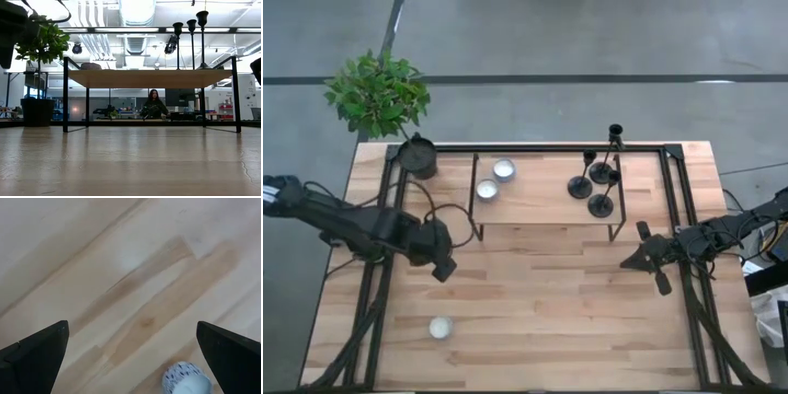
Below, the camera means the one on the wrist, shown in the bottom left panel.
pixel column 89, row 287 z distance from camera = 20.2 centimeters
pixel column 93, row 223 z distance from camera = 19.0 centimeters
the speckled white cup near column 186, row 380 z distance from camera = 22.5 centimeters
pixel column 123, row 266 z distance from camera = 20.8 centimeters
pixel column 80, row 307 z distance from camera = 20.4 centimeters
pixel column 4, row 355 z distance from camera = 6.0 centimeters
